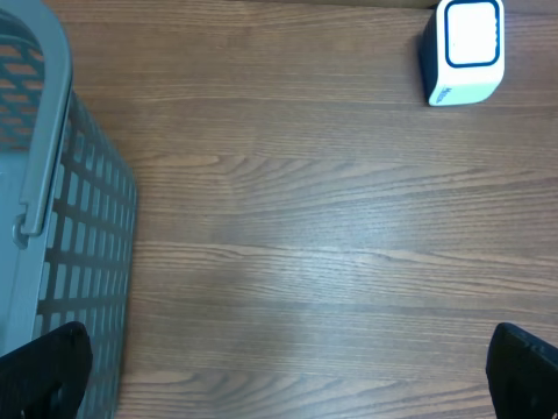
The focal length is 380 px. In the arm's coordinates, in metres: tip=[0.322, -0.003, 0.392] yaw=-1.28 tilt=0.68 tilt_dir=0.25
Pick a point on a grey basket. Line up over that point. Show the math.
Grey basket: pixel (23, 190)
Going straight down, the gripper lands at: (271, 306)
Error right in the image ≈ -0.149 m
Error up in the image ≈ 0.071 m
Image right, in the arm's axes = (cos(yaw), sin(yaw)) = (cos(-1.28), sin(-1.28)) = (0.287, -0.958)
Image up, in the arm's axes = (-sin(yaw), cos(yaw)) = (0.958, 0.287)
Move = error right × image right + error up × image up = -0.149 × (0.287, -0.958) + 0.071 × (0.958, 0.287) = (0.025, 0.163) m
Target = tip + move = (0.322, -0.003) + (0.025, 0.163) = (0.347, 0.160) m
Distance to move = √(0.025² + 0.163²) = 0.165 m
Lined up before moving (within 0.02 m)? 0.165 ≥ 0.02, so no
